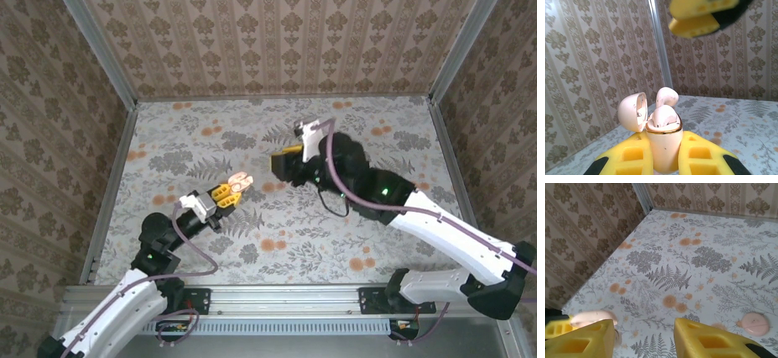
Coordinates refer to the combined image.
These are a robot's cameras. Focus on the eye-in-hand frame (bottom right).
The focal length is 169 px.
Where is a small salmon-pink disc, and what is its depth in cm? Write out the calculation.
Pixel: (754, 323)
Edges: (750, 334), (761, 314)
Size in the image = √((761 − 750)² + (334 − 314)²) = 23 px
Real size ≈ 4.9 cm
Depth = focal length × real size / size in the image = 169 × 4.9 / 23 = 36.0 cm
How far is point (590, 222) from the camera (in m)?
0.714
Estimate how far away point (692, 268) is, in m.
0.533
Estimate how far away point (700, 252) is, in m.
0.560
